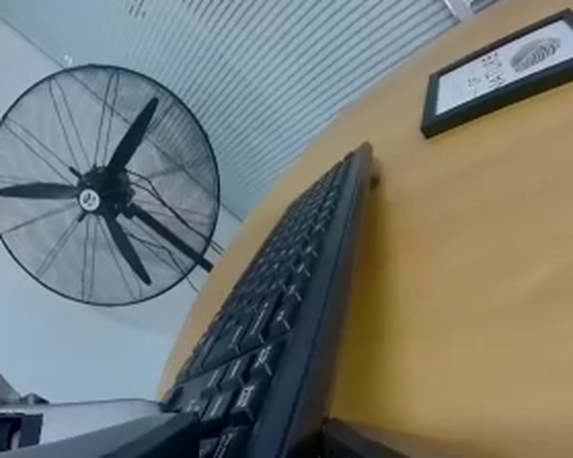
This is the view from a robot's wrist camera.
nearest to cam (the point at (153, 307)|the point at (391, 366)) ... the point at (391, 366)
the point at (483, 99) observed depth ... 10.6 inches
depth to the point at (136, 153) ... 33.6 inches
